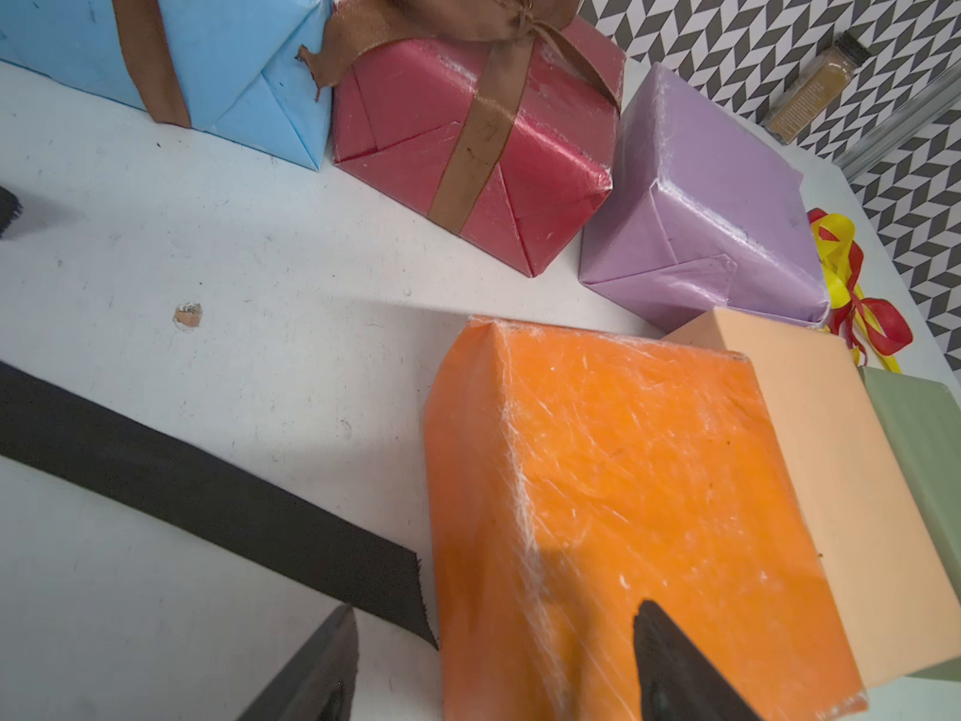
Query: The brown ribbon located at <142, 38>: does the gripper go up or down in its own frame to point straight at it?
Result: Up
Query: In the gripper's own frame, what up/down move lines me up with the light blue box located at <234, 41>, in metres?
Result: Up by 0.129 meters
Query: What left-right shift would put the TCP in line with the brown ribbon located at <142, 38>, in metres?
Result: Left by 0.130 meters
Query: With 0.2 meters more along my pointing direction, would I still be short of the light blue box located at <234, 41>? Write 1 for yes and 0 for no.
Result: 0
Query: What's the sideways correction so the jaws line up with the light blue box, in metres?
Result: Left by 0.095 meters
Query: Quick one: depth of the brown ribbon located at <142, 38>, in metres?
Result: Around 0.162 meters
